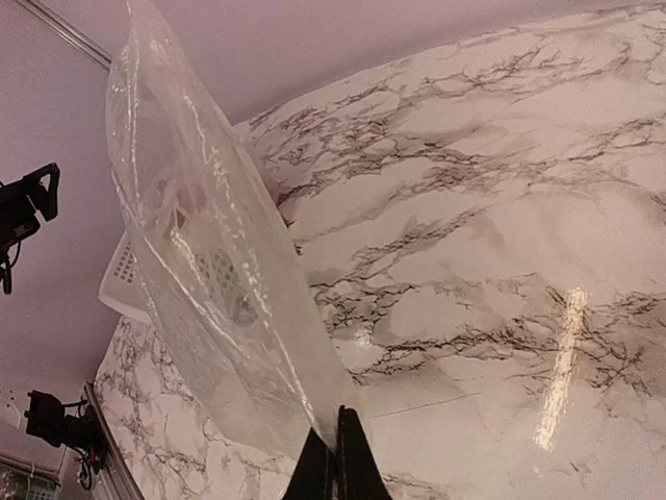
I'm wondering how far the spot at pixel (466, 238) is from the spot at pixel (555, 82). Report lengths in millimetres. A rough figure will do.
183 millimetres
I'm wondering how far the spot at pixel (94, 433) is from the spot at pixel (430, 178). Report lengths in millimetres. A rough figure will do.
722 millimetres
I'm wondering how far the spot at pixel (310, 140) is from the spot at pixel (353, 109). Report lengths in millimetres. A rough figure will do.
79 millimetres
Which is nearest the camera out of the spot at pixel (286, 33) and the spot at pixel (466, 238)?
The spot at pixel (466, 238)
